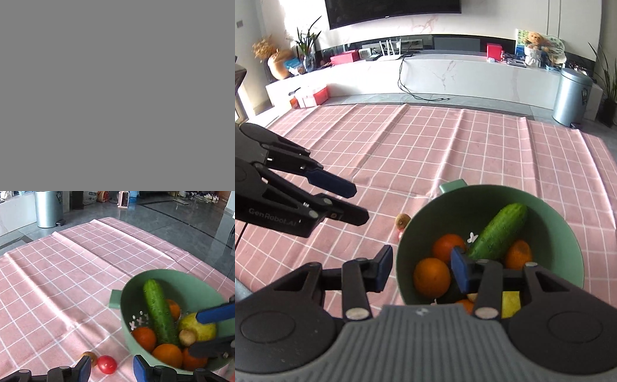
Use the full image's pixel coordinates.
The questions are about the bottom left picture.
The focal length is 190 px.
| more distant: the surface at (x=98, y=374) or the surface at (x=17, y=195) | the surface at (x=17, y=195) |
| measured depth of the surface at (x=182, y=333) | 25.9 cm |
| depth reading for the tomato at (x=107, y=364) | 24.0 cm |
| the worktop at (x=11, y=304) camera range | 32.8 cm |
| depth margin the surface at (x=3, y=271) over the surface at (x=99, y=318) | 7.6 cm |
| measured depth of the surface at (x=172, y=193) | 327.1 cm |
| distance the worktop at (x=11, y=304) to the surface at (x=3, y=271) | 12.9 cm |
